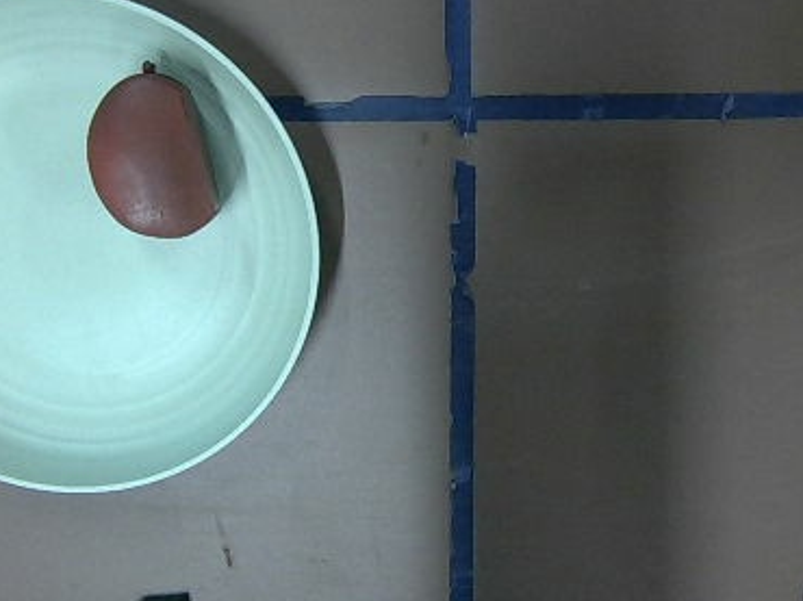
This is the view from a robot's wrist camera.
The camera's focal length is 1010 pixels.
The plate seen at column 42, row 341 or the mango: which is more compact in the real world?
the mango
If we moved the plate seen at column 42, row 341 instead of the camera, which way sideways would it need to go to be horizontally centred in the photo?
right
Picture-wise, does getting the plate seen at column 42, row 341 to the mango require moving it down or up?
up
